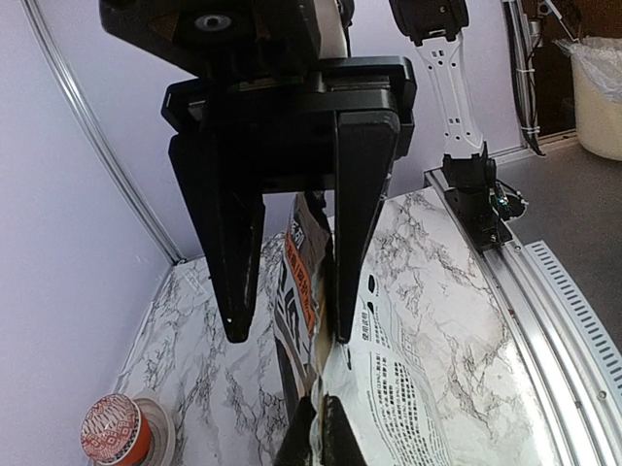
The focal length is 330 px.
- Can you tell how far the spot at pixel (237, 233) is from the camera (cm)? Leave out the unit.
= 12.7
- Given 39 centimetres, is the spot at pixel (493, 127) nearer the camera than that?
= no
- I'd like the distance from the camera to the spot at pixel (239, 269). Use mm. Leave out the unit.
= 127
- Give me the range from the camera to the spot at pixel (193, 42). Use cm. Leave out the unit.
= 6.4
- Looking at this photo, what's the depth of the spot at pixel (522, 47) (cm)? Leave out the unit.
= 53.7
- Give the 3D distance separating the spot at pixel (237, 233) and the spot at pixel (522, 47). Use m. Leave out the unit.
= 0.759
